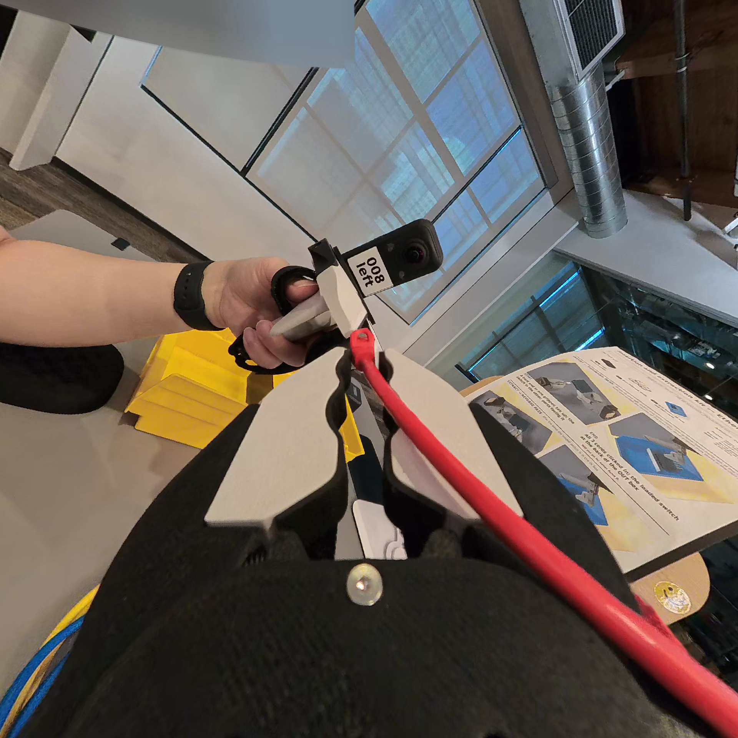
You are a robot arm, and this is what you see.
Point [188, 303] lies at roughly 27 cm from the camera.
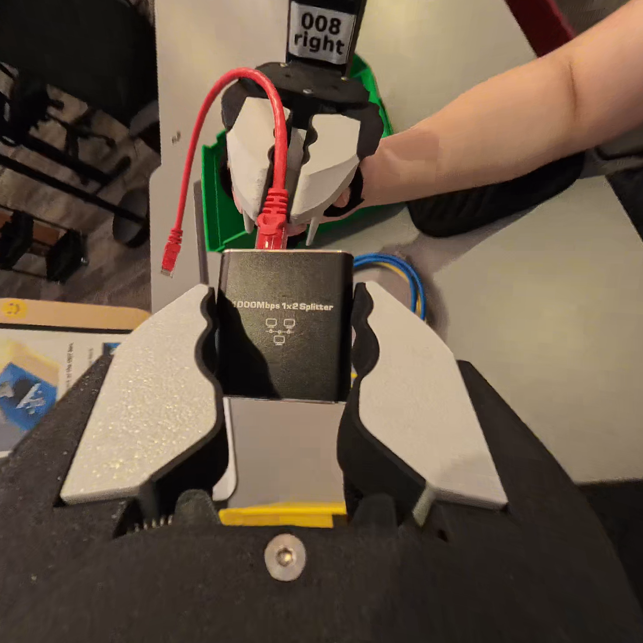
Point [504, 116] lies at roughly 33 cm from the camera.
